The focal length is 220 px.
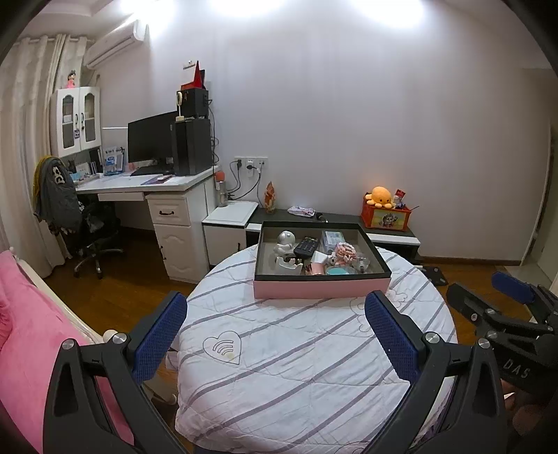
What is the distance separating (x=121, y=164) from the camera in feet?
5.40

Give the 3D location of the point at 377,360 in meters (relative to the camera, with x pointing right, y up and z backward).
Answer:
(0.166, -0.210, -0.270)

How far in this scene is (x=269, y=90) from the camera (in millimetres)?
1281

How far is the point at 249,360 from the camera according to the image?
284 mm

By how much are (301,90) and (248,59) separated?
462 mm

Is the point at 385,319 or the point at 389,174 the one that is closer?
the point at 385,319

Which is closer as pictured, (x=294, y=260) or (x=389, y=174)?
(x=294, y=260)

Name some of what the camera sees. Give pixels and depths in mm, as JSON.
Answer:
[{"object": "pink block toy", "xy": [344, 251], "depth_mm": 472}, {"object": "white desk", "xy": [146, 190], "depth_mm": 1142}, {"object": "black remote", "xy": [306, 246], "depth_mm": 509}, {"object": "office chair", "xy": [103, 232], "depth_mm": 1445}, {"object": "low cabinet", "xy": [391, 238], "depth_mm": 1271}, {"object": "striped white cloth", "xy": [296, 367], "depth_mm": 274}]

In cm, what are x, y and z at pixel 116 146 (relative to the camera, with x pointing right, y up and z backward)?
(-159.8, 84.9, -162.1)

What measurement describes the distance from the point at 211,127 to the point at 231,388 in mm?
1611

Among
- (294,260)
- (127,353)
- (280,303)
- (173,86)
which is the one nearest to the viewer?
(127,353)

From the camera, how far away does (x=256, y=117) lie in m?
1.38

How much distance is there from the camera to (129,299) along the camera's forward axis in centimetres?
123.1

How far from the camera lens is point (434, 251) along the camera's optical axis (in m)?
1.60

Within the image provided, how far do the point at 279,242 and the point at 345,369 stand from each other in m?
0.33

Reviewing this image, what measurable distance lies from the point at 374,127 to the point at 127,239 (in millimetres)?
2540

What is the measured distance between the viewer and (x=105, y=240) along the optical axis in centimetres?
150.3

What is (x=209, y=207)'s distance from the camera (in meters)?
1.46
